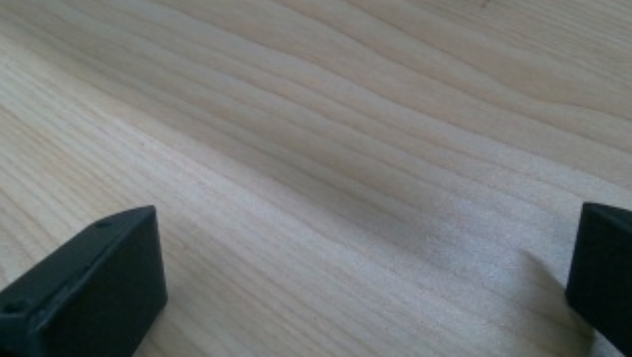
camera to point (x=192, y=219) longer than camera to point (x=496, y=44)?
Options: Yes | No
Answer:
No
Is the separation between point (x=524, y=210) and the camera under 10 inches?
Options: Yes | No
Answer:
Yes
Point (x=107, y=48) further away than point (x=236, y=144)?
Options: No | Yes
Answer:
Yes
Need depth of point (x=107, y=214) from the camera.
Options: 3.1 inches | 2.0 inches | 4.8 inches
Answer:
4.8 inches
